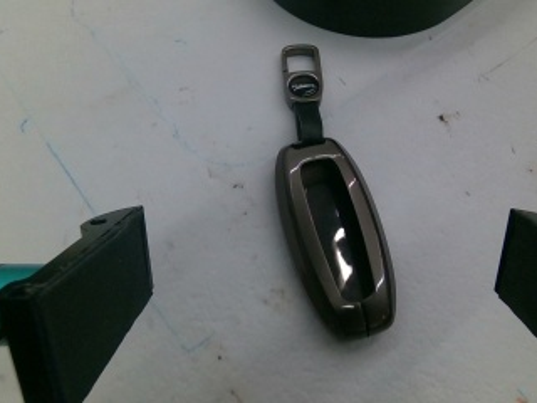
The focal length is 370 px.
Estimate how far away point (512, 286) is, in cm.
9.1
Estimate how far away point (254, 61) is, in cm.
20.6
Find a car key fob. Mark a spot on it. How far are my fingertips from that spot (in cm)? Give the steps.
Where the fingertips would meet: at (318, 225), depth: about 11.4 cm
Car key fob: at (328, 209), depth: about 15.6 cm
Ahead = object depth - fingertip depth = 15.6 - 11.4 = 4.2 cm
Right of the fingertips: about 0.8 cm
Down from the fingertips: about -0.4 cm
Straight-line distance = sqrt(ahead^2 + right^2 + down^2) = sqrt(4.2^2 + 0.8^2 + (-0.4)^2) = 4.3 cm
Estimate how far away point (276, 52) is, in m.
0.21
